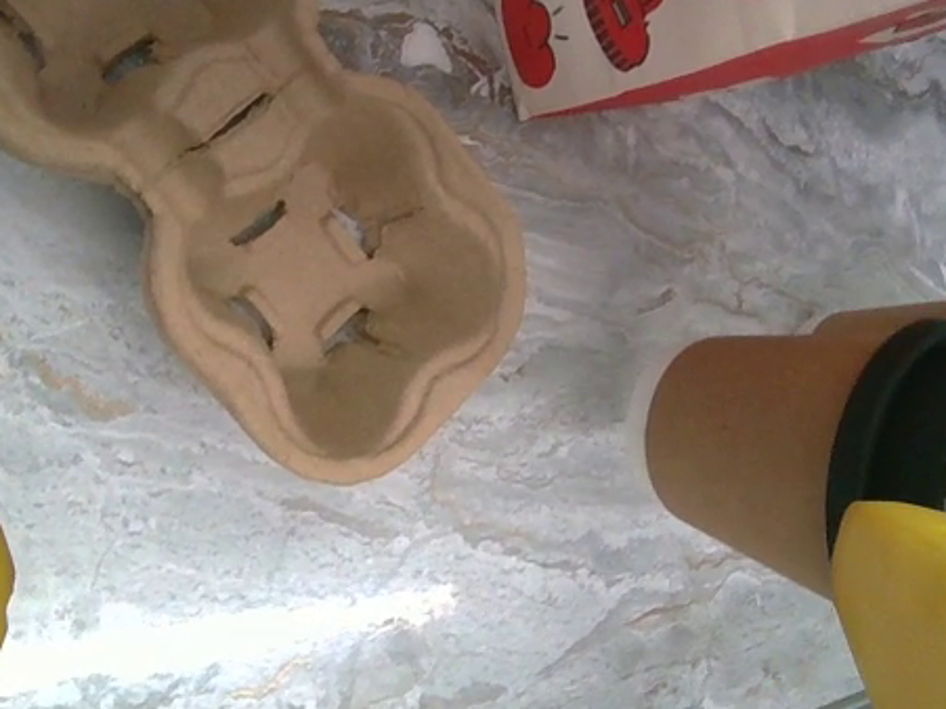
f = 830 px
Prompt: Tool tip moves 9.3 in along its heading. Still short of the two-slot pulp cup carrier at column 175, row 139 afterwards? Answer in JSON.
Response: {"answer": false}

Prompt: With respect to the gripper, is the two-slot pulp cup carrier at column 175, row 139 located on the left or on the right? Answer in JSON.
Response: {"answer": "left"}

